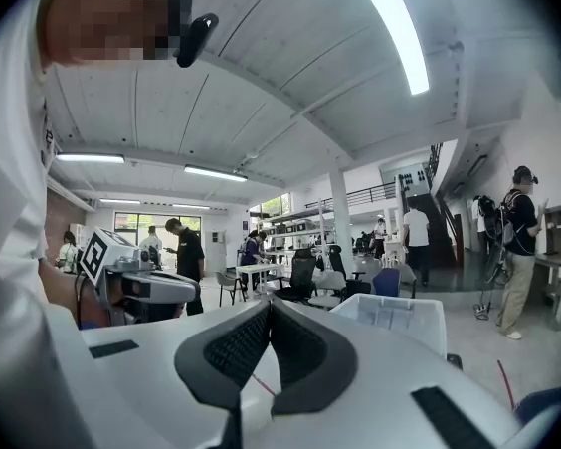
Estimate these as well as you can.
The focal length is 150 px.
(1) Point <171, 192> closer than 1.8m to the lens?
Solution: No.
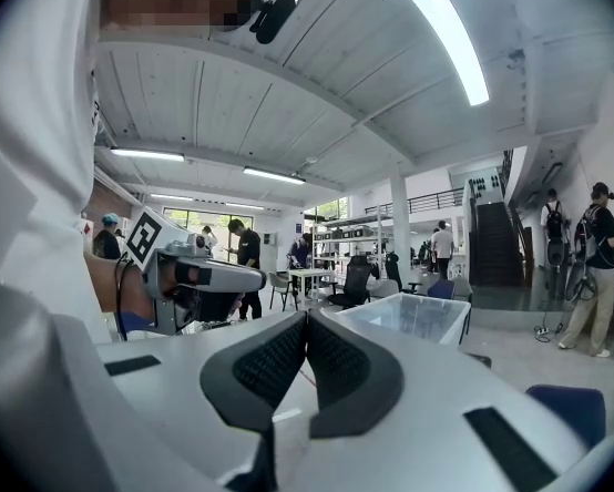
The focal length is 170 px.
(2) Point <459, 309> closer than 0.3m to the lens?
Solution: No.
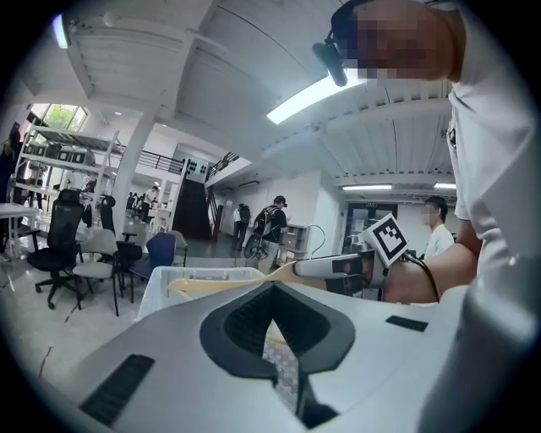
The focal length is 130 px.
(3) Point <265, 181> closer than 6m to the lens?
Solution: Yes.
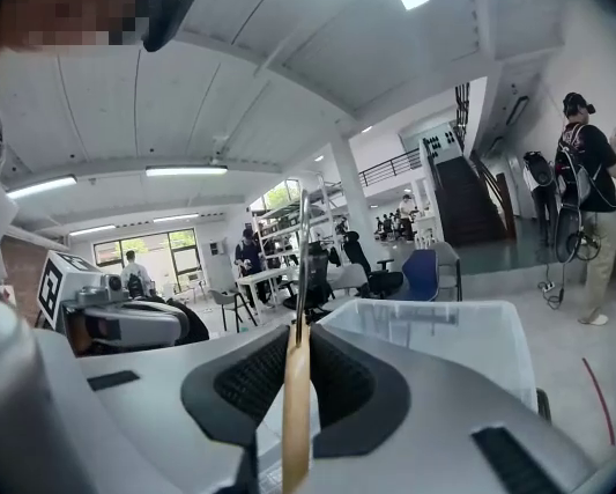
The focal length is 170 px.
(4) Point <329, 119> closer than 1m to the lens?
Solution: No.
